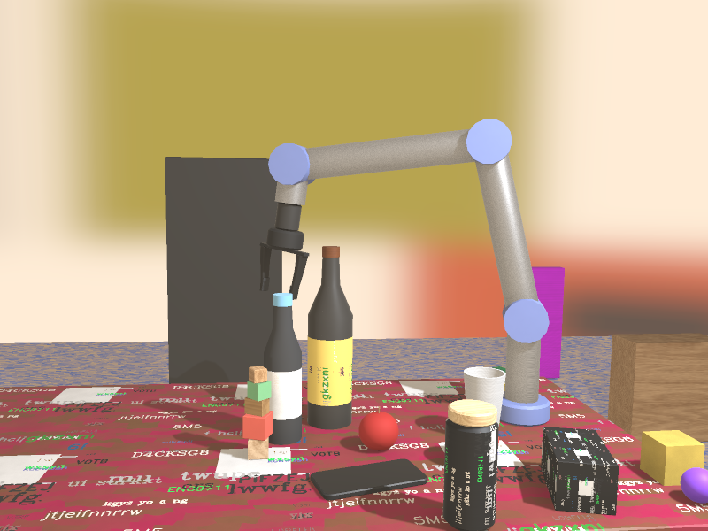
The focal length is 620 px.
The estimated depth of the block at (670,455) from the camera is 827 mm.
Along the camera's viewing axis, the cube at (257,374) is 892 mm out.
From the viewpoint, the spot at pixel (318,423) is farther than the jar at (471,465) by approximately 333 mm.
